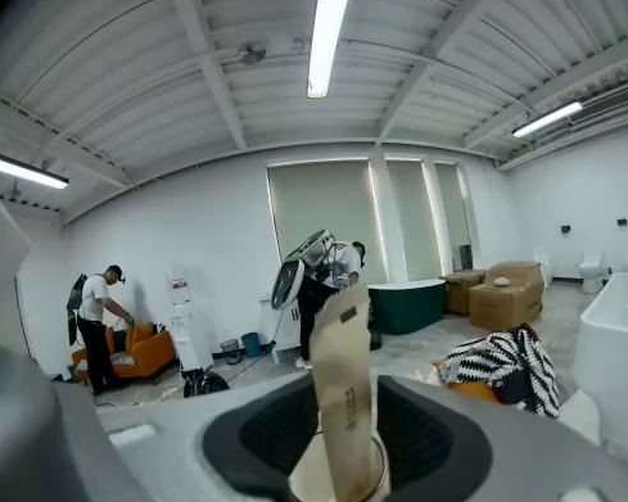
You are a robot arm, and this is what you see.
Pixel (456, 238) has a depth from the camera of 302 centimeters.
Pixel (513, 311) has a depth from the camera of 122 centimeters.
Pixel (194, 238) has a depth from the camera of 260 centimeters.
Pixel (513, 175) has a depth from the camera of 285 centimeters.
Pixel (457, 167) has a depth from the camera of 309 centimeters.
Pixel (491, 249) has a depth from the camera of 281 centimeters.
